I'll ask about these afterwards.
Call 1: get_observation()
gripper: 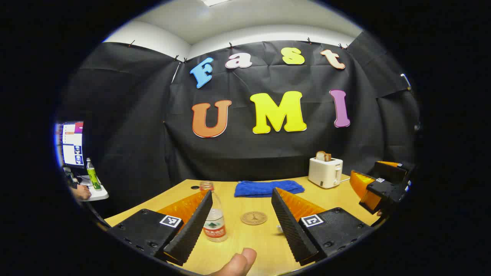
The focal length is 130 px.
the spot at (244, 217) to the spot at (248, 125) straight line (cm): 56.4
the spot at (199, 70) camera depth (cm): 86.2
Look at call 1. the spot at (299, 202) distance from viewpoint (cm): 10.2
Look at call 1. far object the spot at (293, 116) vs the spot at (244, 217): spot at (293, 116)
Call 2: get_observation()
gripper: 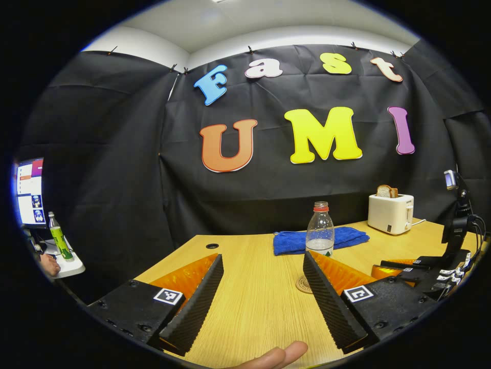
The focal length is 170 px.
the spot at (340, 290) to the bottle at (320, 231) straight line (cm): 21.4
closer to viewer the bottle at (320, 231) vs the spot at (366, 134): bottle at (320, 231)
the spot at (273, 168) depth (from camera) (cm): 68.4
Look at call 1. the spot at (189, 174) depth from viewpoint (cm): 80.8
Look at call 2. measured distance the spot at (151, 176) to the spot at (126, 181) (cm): 14.9
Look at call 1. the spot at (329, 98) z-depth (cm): 65.8
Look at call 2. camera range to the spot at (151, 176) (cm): 74.4
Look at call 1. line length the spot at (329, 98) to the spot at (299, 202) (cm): 86.6
